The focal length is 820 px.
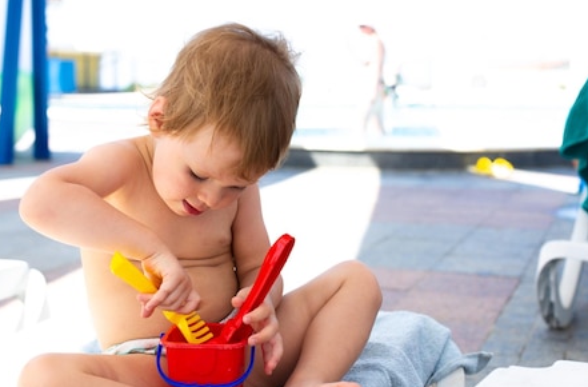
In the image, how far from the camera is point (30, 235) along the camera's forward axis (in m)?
4.38

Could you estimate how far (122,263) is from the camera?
122 cm

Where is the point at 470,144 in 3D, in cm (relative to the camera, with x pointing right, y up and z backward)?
(175, 48, -817)

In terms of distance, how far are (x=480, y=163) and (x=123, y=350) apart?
6509 millimetres

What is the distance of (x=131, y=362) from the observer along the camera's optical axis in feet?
4.48

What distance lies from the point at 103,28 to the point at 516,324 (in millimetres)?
29084

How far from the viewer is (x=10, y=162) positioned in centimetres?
776

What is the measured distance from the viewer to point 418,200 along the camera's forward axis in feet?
19.2

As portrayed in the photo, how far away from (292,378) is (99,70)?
2475 centimetres

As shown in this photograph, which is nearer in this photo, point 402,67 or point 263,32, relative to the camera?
point 263,32

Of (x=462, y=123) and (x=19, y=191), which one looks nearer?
(x=19, y=191)

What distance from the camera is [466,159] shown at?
25.8ft

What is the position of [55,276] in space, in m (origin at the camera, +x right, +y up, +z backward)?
(-1.00, -0.35, -3.46)

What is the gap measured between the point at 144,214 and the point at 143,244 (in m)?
0.22

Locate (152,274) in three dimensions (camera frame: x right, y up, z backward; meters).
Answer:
(-0.23, -0.13, -1.33)

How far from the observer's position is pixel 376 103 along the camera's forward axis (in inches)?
409

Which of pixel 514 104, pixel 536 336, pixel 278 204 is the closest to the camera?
pixel 536 336

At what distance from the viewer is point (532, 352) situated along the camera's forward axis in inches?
97.5

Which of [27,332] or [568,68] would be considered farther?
[568,68]

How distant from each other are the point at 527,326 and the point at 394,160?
5218 millimetres

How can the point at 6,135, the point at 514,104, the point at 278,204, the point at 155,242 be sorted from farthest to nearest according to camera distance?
the point at 514,104 > the point at 6,135 > the point at 278,204 > the point at 155,242

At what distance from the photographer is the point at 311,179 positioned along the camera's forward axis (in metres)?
6.98

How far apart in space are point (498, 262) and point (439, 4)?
24.1 metres
